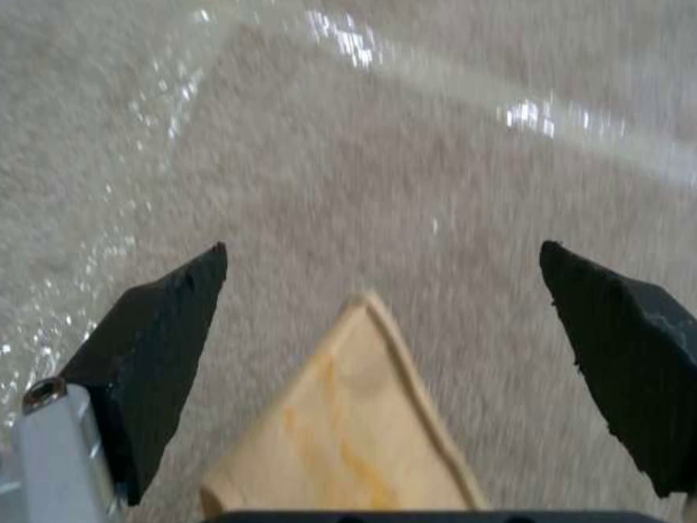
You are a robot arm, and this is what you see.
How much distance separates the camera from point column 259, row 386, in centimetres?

The camera is 20.9 centimetres from point column 259, row 386.

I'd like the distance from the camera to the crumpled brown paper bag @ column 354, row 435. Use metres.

It's about 0.127 metres away.

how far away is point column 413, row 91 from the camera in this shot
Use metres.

Depth: 0.318 metres.

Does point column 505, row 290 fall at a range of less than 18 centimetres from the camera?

no

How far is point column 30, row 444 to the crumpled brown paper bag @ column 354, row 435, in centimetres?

8.6 centimetres or so.

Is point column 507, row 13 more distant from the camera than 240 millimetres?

yes

